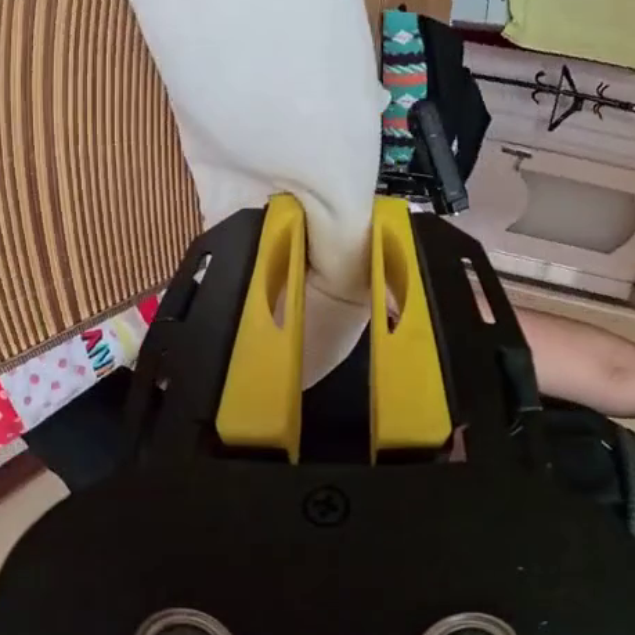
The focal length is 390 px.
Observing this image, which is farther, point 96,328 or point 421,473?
point 96,328

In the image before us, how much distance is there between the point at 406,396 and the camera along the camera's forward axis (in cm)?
7.5

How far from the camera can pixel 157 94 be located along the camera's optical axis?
0.790 feet

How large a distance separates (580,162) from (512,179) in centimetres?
42.7

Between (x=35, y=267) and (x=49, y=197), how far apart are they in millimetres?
46

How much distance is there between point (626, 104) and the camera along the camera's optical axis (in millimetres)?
1494

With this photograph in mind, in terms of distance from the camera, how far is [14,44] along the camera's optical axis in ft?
0.452

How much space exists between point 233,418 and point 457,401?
0.042 metres

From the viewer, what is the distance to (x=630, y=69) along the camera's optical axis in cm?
136.2

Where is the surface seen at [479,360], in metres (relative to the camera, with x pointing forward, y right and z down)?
(0.078, 0.033, 0.010)

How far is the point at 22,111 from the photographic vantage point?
0.163m

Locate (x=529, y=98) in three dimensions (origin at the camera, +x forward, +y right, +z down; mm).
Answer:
(1706, 1180, -1136)

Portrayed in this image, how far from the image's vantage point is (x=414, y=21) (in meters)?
0.541

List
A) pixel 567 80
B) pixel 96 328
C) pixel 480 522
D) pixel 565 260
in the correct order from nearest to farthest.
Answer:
pixel 480 522
pixel 96 328
pixel 567 80
pixel 565 260

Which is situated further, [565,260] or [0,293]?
[565,260]

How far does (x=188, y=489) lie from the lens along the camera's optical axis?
58 mm

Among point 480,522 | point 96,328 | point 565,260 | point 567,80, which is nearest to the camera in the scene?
point 480,522

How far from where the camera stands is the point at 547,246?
2.176 meters

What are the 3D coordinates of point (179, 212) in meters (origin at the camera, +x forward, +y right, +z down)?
(0.314, -0.119, -0.084)

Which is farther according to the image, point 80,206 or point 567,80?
point 567,80

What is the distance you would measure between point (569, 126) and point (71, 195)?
2.361m

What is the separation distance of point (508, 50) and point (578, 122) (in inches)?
22.81

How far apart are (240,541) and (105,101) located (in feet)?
0.861
